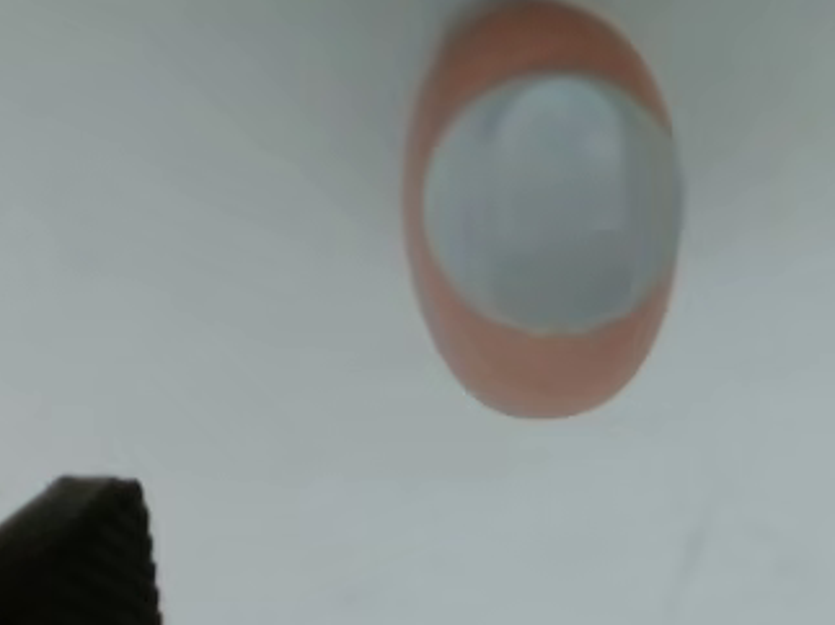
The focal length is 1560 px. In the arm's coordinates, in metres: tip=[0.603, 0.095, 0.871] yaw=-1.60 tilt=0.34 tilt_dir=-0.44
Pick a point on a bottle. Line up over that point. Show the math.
Bottle: at (541, 202)
Going straight down, the gripper lands at: (607, 346)
Error right in the image ≈ -0.009 m
Error up in the image ≈ 0.018 m
Image right, in the arm's axes = (cos(yaw), sin(yaw)) = (cos(-1.60), sin(-1.60)) = (-0.029, -1.000)
Image up, in the arm's axes = (-sin(yaw), cos(yaw)) = (1.000, -0.029)
Move = error right · image right + error up · image up = -0.009 · (-0.029, -1.000) + 0.018 · (1.000, -0.029) = (0.018, 0.008) m
Goal = tip + move = (0.603, 0.095) + (0.018, 0.008) = (0.621, 0.103) m
Length of the move = √(0.018² + 0.008²) = 0.01970 m
Lined up before moving (within 0.02 m)? 0.01970 < 0.02, so yes
